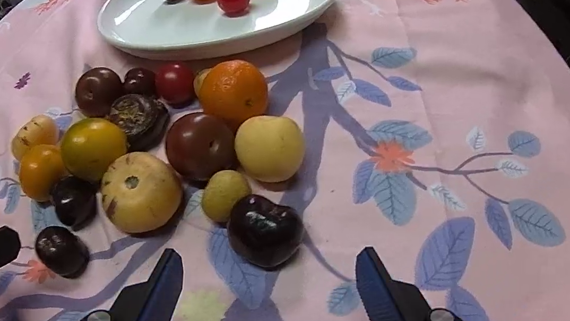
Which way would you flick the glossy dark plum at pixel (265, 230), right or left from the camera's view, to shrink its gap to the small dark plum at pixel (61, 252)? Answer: Left.
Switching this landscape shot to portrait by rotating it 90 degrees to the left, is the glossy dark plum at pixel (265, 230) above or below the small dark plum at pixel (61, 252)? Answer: Above.
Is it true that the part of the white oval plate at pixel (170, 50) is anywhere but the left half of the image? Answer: No.
